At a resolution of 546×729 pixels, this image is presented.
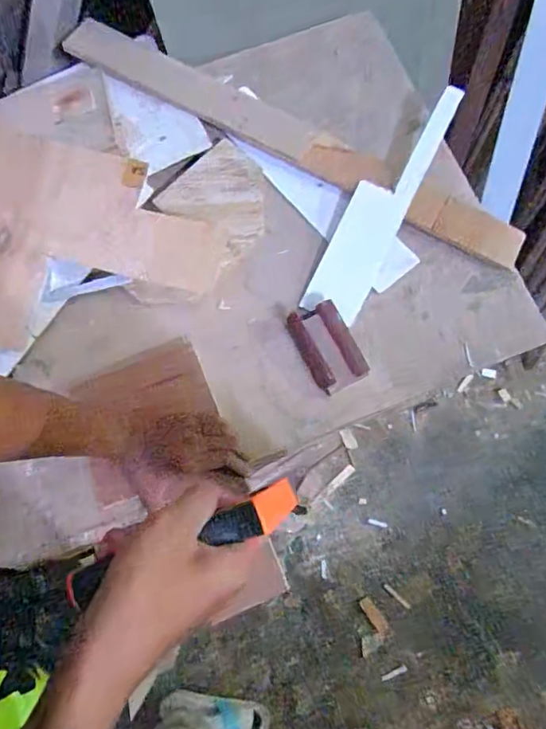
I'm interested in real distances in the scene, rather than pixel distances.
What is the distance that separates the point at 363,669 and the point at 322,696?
0.402 feet

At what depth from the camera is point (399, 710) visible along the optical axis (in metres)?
1.210

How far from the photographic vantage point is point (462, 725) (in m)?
1.176

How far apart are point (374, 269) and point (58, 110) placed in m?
0.464

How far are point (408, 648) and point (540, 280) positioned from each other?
0.972 meters

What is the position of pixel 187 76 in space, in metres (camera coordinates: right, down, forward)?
(-0.120, -0.404, 0.691)

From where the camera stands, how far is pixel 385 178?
644 mm

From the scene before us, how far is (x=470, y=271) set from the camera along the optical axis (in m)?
0.620

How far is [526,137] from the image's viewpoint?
102.4 cm

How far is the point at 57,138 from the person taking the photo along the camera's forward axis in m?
0.643

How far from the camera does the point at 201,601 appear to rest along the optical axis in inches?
10.47

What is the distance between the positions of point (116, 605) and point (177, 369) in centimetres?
37.8

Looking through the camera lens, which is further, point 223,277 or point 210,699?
point 210,699

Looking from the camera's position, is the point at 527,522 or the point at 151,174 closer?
the point at 151,174

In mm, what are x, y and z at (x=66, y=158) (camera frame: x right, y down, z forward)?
(-263, -262, 630)

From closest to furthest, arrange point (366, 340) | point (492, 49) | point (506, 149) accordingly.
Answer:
point (366, 340), point (492, 49), point (506, 149)

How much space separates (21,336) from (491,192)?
1.008m

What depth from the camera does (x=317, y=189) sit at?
0.656 meters

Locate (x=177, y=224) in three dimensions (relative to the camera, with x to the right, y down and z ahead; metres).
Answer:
(-0.120, -0.176, 0.620)

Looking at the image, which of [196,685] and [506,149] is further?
[196,685]

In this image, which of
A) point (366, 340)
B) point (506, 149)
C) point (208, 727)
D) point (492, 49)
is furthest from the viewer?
point (208, 727)

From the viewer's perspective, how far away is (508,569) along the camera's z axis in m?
1.241

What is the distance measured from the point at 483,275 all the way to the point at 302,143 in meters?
0.294
